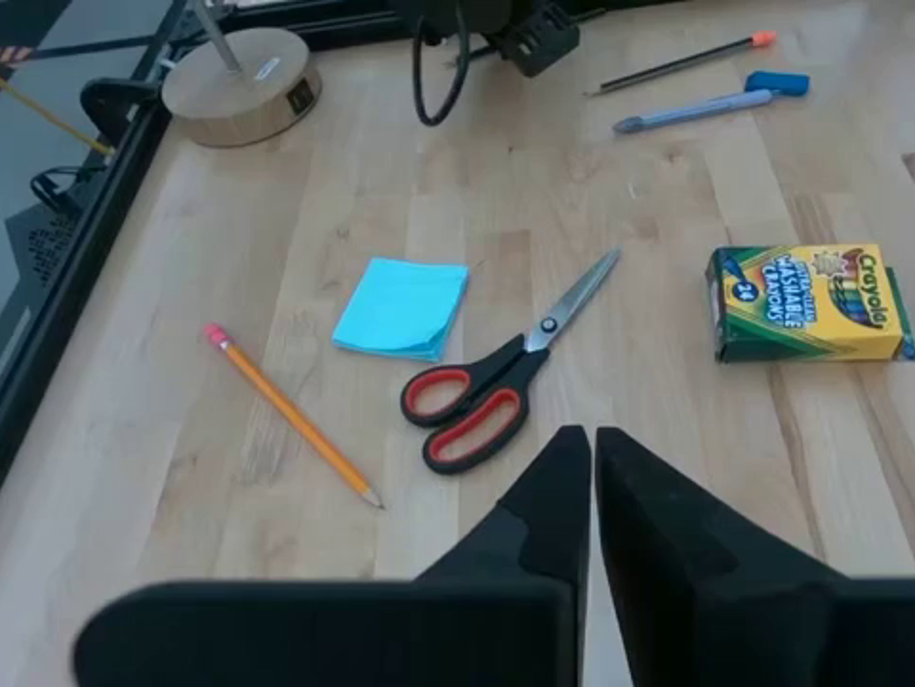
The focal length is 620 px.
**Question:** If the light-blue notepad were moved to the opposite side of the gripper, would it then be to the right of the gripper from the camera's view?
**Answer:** Yes.

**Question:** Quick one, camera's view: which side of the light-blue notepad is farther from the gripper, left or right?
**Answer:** Left.

